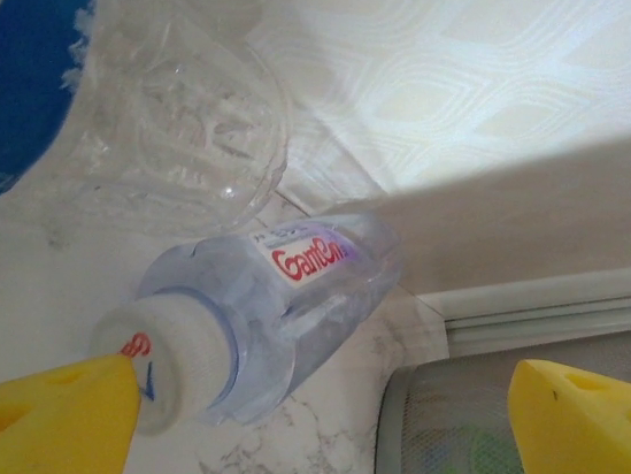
In the actual world, the blue label @ (8,88) is how far from the bin @ (447,450)? -> 29.5 cm
Is the bin @ (447,450) more in the foreground than the blue label @ (8,88)? True or false? -> False
Depth to the spot at pixel (370,195), please. -> 25.8 cm
Say the depth of the spot at pixel (453,435). -> 28.4 cm
Depth of the spot at pixel (558,139) from the viewer? -> 20.7 cm
